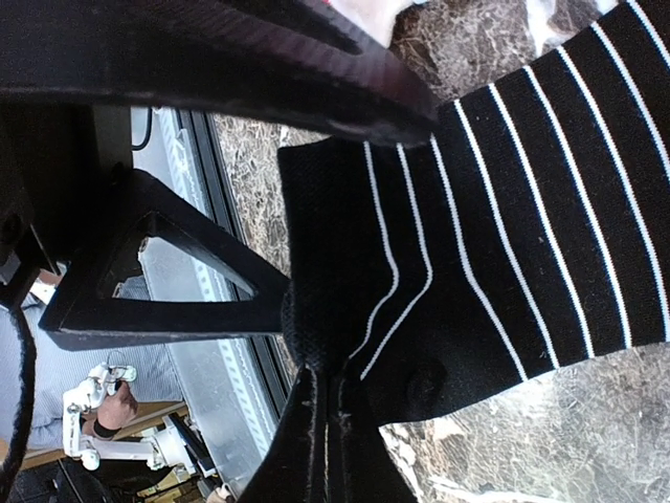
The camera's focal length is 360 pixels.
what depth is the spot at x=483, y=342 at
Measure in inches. 3.8 inches or so.
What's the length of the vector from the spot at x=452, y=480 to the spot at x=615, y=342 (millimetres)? Close to 99 millimetres.
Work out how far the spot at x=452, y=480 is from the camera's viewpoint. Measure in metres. 0.128 metres, roughly.
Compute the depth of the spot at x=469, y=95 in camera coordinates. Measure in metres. Close to 0.086 metres.
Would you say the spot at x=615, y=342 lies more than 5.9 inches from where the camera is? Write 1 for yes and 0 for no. 0
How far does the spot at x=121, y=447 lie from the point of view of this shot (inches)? Around 29.7 inches.
